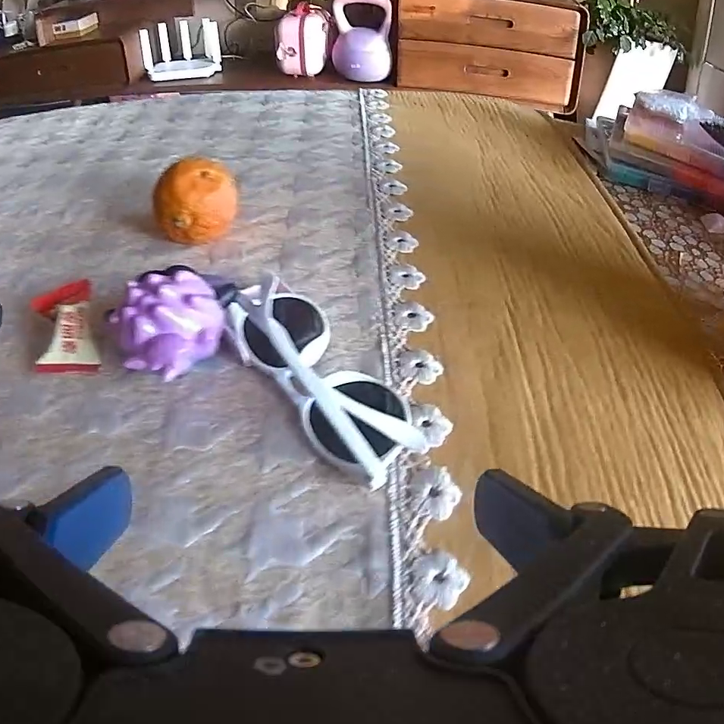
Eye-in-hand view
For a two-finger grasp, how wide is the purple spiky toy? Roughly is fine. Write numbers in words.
forty-nine millimetres

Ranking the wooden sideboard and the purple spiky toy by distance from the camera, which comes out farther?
the wooden sideboard

